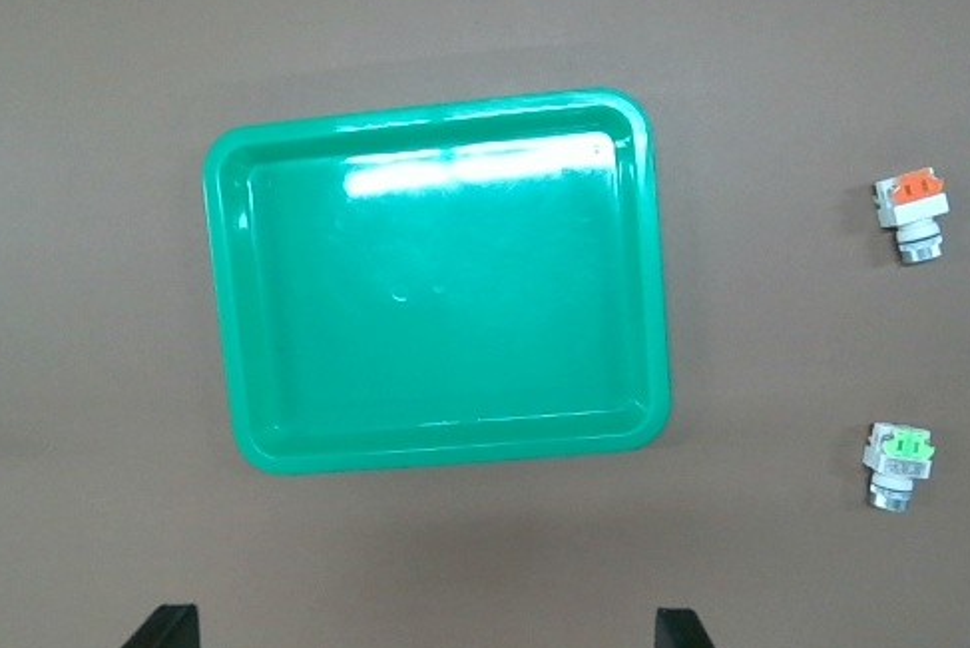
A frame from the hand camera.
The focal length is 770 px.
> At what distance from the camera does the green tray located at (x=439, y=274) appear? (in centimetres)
about 59.6cm
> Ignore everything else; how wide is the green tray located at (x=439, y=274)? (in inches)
about 12.8in
